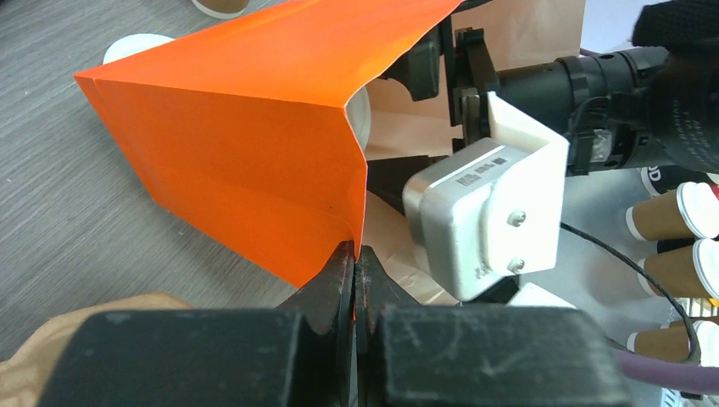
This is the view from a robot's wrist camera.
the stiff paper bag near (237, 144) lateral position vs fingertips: left by 1.9 inches
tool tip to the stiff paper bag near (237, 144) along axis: 1.4 inches
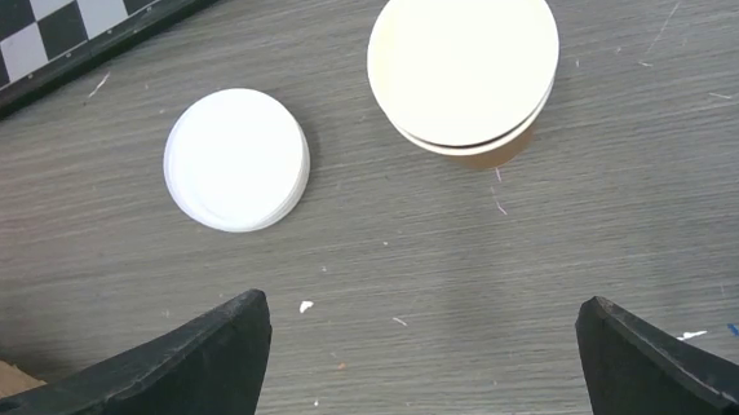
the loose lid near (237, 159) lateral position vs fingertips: left by 4.9 inches
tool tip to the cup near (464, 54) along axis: 5.8 inches
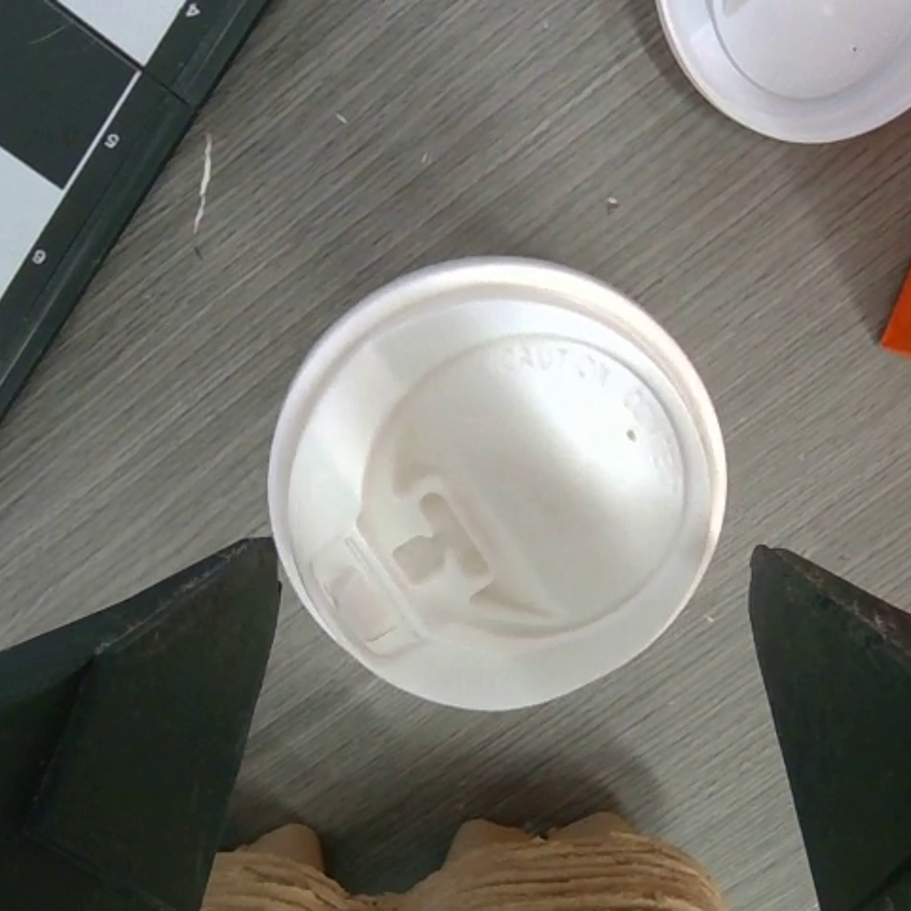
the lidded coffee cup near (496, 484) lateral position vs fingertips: left by 0.1 inches
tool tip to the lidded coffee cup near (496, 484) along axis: 0.3 inches
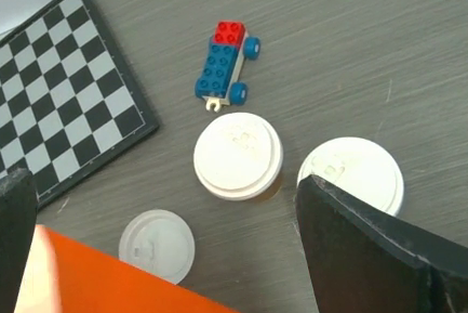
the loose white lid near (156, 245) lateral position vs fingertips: left by 0.7 inches
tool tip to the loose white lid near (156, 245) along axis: 6.7 inches
